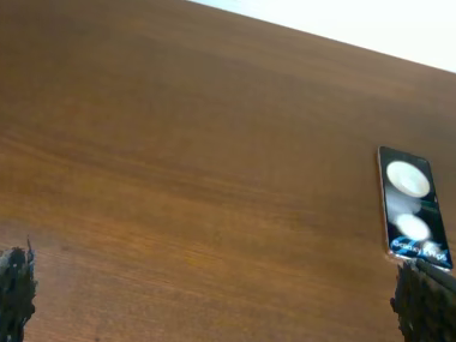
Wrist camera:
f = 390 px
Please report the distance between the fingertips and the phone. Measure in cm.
40.7 cm.
